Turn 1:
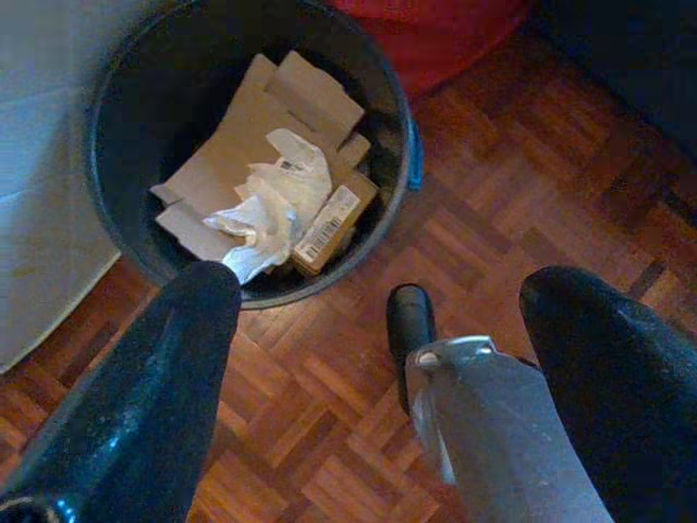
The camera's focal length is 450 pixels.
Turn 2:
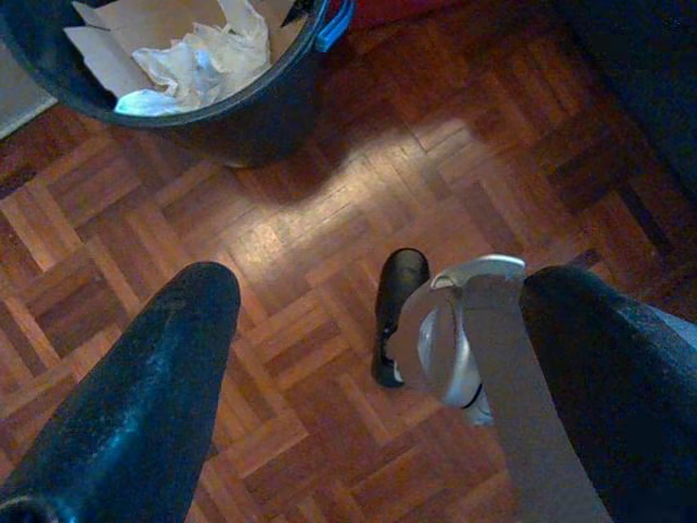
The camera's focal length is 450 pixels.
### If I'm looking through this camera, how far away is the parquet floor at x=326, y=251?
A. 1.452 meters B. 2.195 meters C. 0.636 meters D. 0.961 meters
C.

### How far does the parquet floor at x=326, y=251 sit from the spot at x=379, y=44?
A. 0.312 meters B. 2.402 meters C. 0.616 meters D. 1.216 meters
A.

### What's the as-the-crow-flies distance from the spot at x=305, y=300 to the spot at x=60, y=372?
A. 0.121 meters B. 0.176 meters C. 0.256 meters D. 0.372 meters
D.

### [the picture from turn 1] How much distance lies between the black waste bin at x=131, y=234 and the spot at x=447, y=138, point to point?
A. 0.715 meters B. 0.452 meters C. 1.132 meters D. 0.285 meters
B.

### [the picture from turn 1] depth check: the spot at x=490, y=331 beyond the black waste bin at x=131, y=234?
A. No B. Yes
B.

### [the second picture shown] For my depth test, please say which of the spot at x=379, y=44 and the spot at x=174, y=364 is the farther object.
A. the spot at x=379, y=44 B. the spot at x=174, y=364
A.

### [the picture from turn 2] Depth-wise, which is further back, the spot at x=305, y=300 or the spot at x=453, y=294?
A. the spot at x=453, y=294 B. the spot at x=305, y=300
B.

